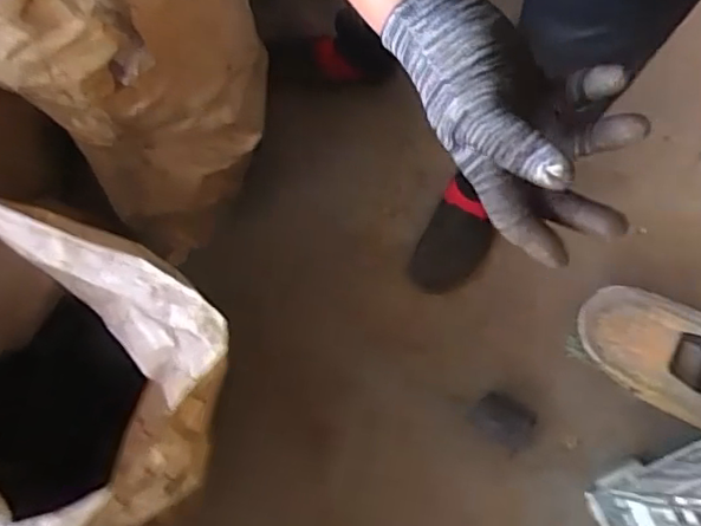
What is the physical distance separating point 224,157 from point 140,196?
14.1 cm

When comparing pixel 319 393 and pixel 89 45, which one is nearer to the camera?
pixel 89 45

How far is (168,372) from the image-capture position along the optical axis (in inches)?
31.54

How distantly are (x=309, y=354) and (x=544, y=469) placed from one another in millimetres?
415

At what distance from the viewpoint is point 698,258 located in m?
1.229

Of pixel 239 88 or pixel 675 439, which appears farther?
pixel 675 439

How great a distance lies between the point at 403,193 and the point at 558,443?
48.6 centimetres

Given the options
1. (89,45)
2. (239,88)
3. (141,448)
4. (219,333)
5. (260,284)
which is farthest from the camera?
(260,284)

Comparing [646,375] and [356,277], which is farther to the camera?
[356,277]

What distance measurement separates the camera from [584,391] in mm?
1208

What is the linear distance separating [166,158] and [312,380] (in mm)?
398

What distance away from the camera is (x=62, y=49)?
0.776 meters

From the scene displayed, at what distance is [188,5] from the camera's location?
863 millimetres

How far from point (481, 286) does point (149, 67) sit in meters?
0.673

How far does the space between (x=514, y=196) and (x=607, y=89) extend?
0.086 metres

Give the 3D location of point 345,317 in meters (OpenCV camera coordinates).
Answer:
(-0.005, 0.085, 1.199)

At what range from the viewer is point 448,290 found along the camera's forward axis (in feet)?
4.000

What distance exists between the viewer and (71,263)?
2.197 feet

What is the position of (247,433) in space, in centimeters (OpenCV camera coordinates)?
(-14.5, 24.2, 109.8)

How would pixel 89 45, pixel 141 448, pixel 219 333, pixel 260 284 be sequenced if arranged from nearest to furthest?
pixel 219 333
pixel 89 45
pixel 141 448
pixel 260 284

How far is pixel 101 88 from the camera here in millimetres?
850

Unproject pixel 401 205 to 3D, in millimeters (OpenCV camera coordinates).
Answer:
(90, -103, 1288)

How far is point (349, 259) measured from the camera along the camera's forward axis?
122.6 cm
